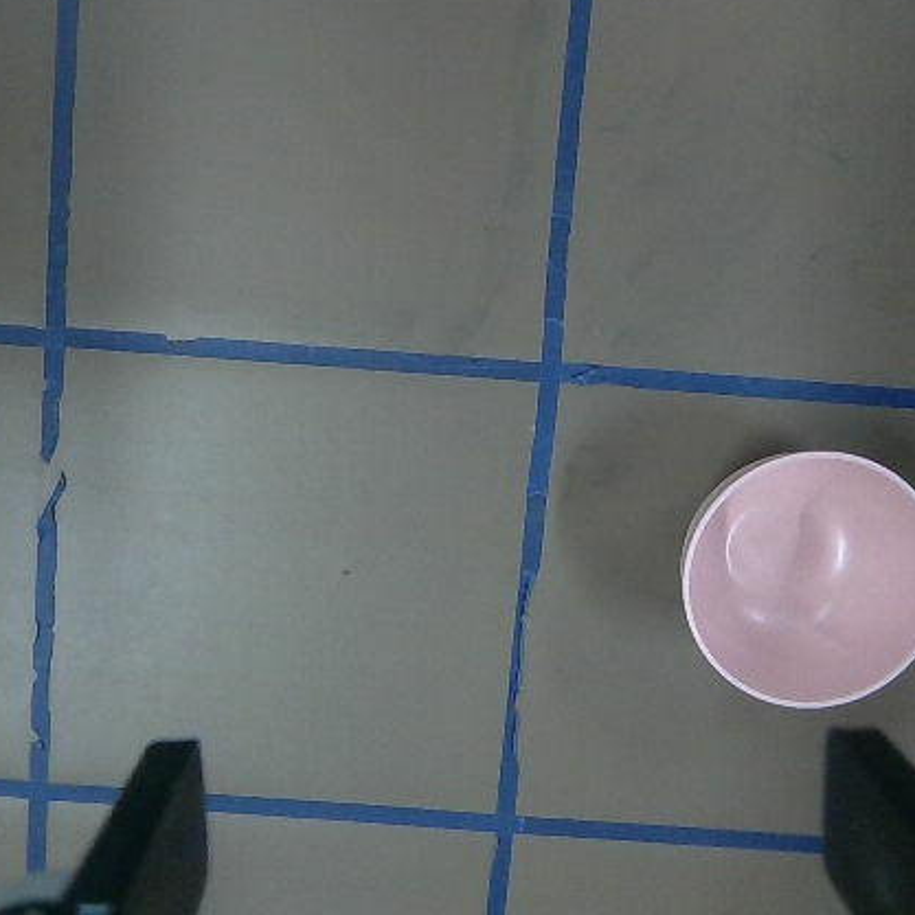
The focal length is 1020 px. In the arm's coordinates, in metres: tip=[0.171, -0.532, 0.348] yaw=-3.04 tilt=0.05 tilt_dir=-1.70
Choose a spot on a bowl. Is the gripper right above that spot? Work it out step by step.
Bowl: at (815, 551)
Spot straight below the gripper: (455, 467)
Gap right in the picture ≈ 0.179 m
Gap up in the picture ≈ -0.047 m
Picture right, in the arm's axes = (cos(yaw), sin(yaw)) = (cos(-3.04), sin(-3.04)) = (-0.995, -0.101)
Picture up, in the arm's axes = (-sin(yaw), cos(yaw)) = (0.101, -0.995)
Move = gap right × picture right + gap up × picture up = 0.179 × (-0.995, -0.101) + (-0.047) × (0.101, -0.995) = (-0.183, 0.029) m
New position = tip + move = (0.171, -0.532) + (-0.183, 0.029) = (-0.012, -0.503) m
Length of the move = √((-0.183)² + 0.029²) = 0.185 m
Lined up (within 0.02 m)? 0.185 ≥ 0.02, so no
